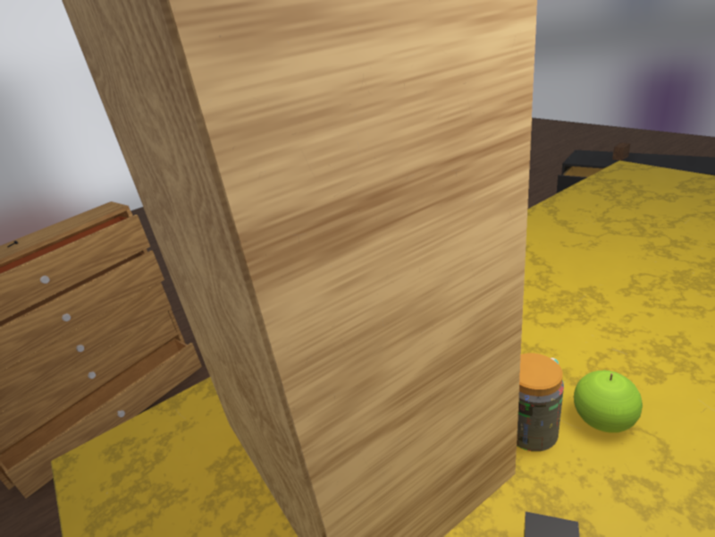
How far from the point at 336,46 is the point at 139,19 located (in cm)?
9.7

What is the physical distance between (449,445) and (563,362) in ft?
1.127

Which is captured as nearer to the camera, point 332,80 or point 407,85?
point 332,80

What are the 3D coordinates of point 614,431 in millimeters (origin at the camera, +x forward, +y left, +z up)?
(565, -313, -199)

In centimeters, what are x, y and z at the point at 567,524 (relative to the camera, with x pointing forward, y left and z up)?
(45.7, -20.7, -25.1)

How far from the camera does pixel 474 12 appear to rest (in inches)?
11.20

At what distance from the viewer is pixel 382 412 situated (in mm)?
368

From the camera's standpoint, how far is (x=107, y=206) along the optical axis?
1.997 meters

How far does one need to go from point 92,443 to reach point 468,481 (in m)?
0.552

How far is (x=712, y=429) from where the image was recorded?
57.1 cm

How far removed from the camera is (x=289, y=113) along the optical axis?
0.239 meters

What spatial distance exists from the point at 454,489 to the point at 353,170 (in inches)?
14.48

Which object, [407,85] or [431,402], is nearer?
[407,85]

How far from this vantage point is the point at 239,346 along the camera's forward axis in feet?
1.180

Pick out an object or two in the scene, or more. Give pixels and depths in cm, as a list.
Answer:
- jar (539, 402): 53.0 cm

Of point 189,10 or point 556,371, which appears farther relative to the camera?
point 556,371

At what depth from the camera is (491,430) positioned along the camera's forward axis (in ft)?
1.586

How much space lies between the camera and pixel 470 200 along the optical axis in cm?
34.2
